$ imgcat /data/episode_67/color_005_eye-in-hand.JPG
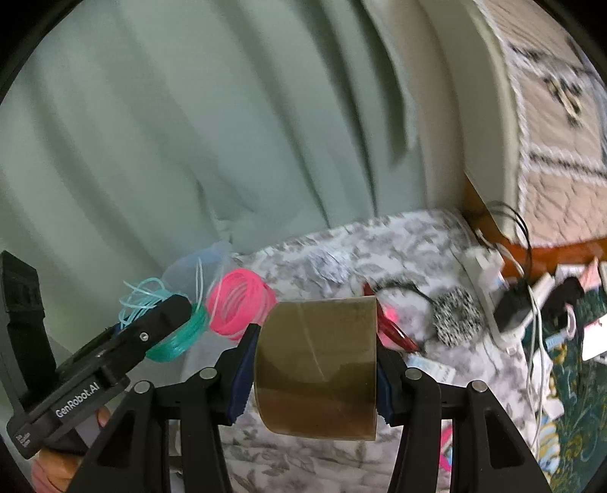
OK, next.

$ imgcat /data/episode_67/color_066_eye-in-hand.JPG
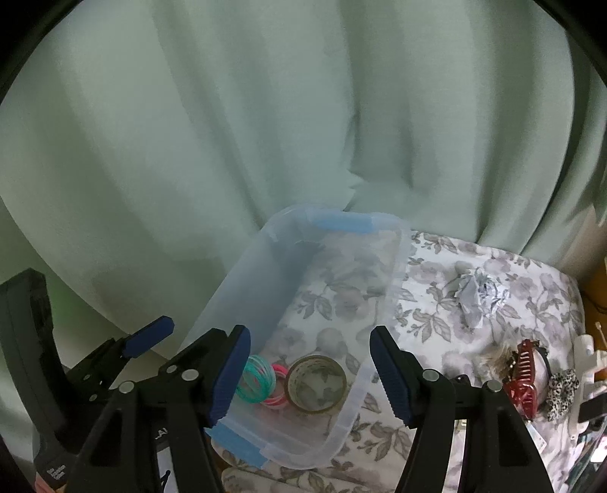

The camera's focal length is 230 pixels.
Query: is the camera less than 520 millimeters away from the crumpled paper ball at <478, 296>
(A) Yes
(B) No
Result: A
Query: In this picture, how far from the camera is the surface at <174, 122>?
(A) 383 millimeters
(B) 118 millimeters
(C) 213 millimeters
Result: C
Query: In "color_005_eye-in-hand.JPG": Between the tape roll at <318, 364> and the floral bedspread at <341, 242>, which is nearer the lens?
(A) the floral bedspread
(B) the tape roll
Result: B
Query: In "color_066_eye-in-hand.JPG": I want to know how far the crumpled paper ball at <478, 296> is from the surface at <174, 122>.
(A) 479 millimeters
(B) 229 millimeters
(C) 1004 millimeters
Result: A
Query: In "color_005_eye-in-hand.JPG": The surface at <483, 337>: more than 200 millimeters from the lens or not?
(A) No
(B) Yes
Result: B
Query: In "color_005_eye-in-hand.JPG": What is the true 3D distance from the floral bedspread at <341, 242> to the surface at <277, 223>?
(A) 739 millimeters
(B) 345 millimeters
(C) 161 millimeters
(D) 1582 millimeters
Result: C
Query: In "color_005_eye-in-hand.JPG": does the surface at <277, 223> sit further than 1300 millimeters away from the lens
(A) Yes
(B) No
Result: B
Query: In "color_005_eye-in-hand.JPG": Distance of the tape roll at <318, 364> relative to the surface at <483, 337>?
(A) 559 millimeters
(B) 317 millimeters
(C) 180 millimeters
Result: B
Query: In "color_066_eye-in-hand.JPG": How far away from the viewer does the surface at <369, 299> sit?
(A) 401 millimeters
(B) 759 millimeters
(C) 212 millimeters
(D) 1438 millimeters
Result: A
